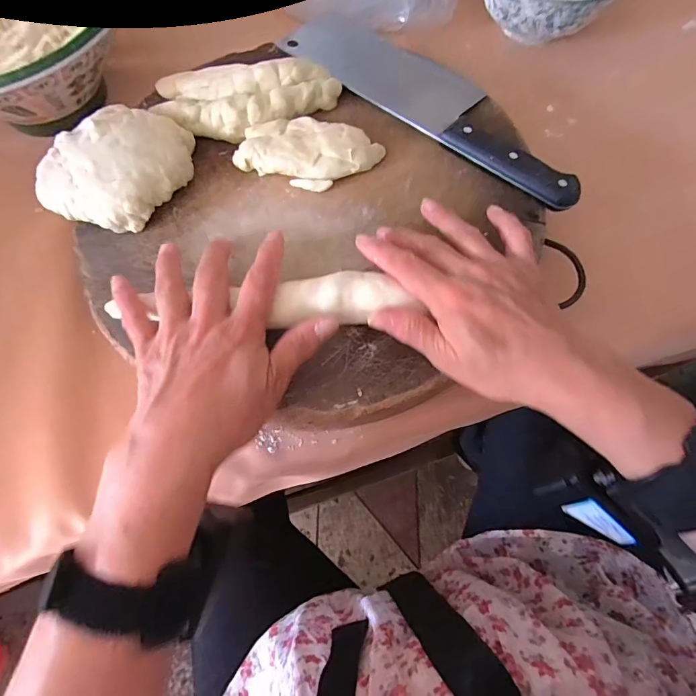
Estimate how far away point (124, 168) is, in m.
0.305
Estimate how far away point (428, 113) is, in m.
0.346
